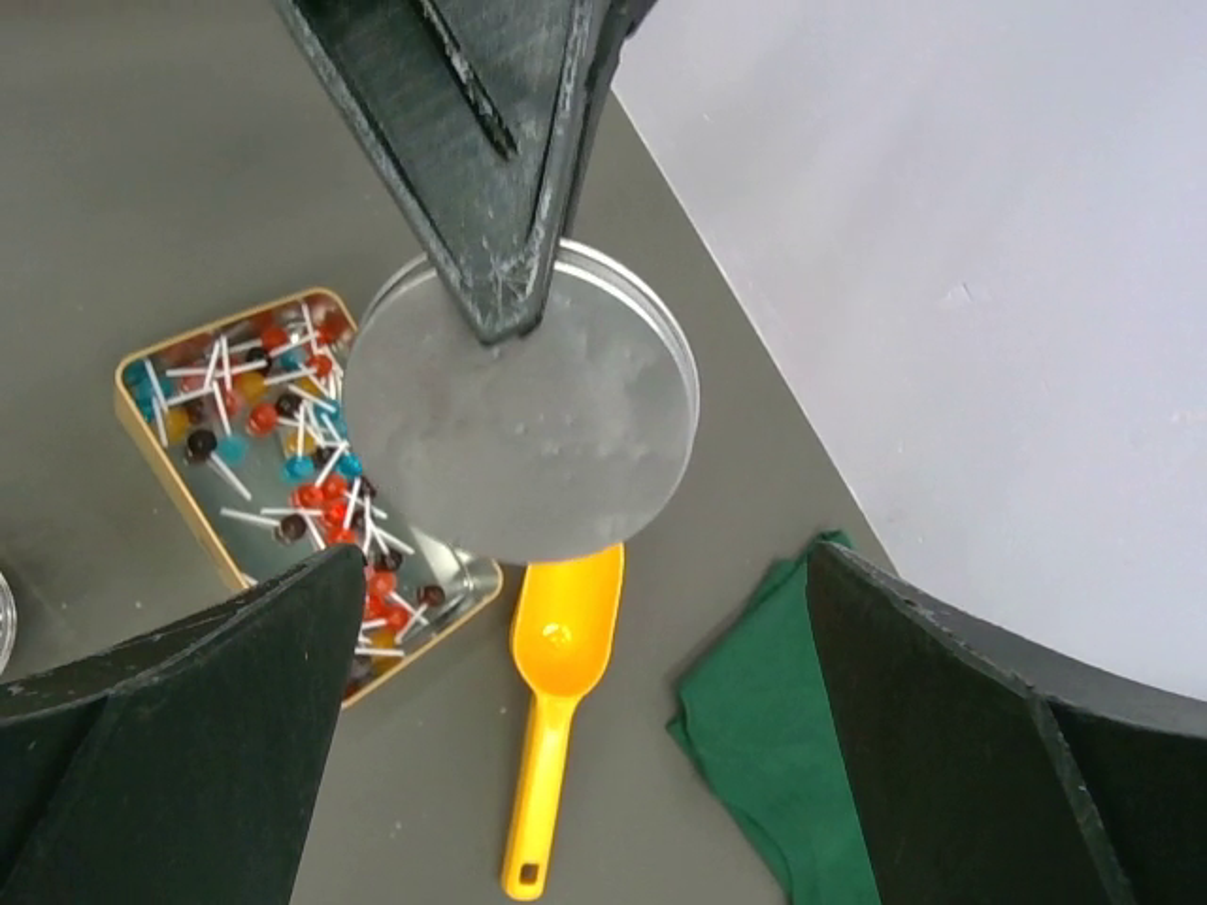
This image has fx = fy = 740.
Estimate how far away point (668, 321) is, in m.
0.17
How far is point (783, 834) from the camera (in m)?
0.52
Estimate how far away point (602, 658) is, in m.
0.44
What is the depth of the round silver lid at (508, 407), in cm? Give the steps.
Physical size ~ 8.1 cm
Edges: (349, 428), (697, 383)
Apparent size = sqrt((697 - 349)**2 + (428 - 383)**2) = 351 px
Depth = focal length * physical size / apparent size = 740 * 8.1 / 351 = 17.1 cm
